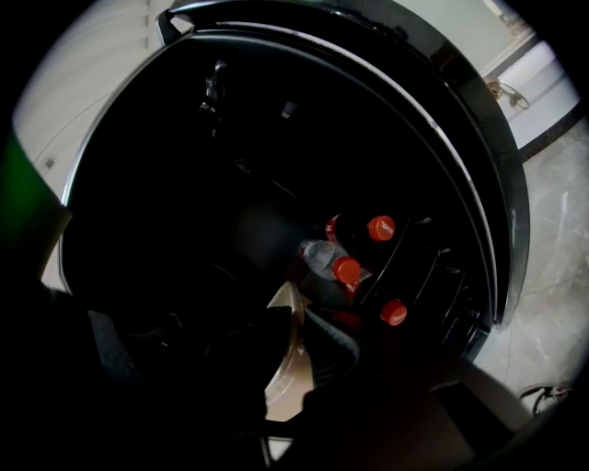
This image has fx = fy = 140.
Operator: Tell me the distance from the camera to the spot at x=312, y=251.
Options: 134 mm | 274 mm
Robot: 274 mm
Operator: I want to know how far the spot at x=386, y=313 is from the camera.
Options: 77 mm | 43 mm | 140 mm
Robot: 140 mm
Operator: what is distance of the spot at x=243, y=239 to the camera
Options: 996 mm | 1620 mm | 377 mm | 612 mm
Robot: 377 mm
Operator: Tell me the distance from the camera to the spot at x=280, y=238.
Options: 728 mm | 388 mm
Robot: 388 mm
